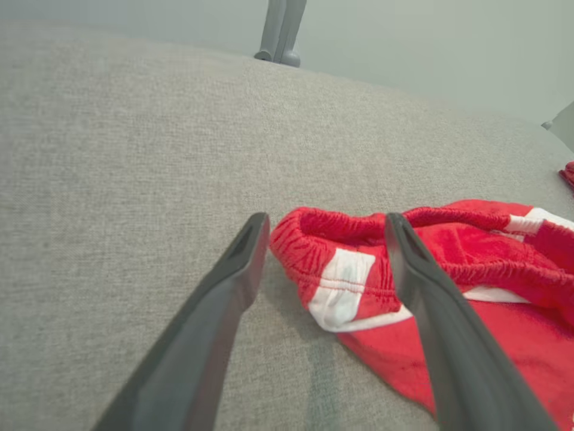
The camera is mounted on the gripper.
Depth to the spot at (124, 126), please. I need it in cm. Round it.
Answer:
19cm
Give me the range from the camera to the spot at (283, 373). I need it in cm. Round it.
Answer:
14cm
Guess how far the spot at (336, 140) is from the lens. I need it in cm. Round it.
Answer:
24cm
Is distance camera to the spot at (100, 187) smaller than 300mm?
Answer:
Yes
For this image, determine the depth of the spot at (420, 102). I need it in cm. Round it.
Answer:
35cm
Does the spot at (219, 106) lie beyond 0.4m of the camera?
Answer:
No
